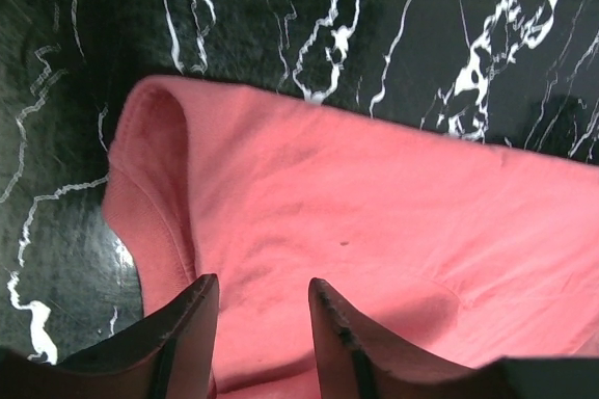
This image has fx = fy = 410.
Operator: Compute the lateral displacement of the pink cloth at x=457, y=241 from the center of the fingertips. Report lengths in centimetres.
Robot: right 13.1 centimetres
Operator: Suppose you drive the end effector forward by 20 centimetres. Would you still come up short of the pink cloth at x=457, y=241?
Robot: no
